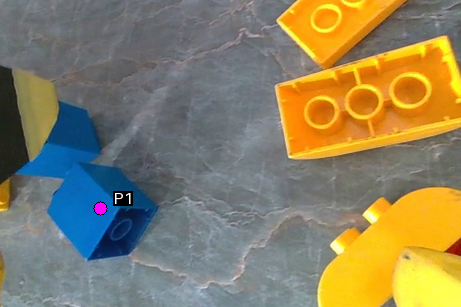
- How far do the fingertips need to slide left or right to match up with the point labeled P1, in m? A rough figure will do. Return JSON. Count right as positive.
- {"right_m": -0.05}
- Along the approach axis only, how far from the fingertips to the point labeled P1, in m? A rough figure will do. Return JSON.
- {"estimate_m": 0.08}
